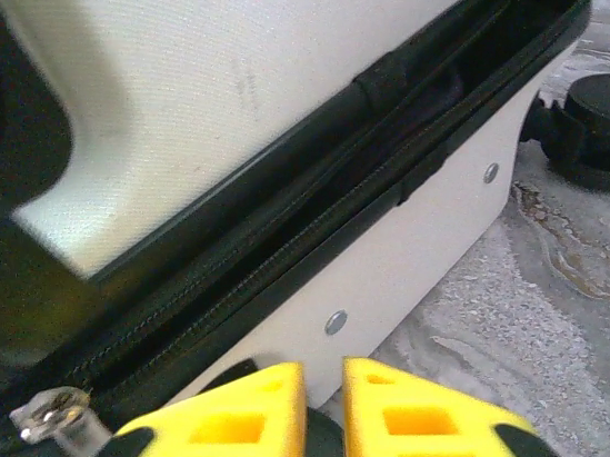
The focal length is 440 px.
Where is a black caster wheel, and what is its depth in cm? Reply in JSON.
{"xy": [602, 140], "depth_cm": 22.1}
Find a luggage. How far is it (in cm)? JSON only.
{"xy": [289, 137], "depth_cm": 11.9}
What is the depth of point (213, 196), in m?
0.108
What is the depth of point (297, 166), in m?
0.123
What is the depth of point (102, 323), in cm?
9.7
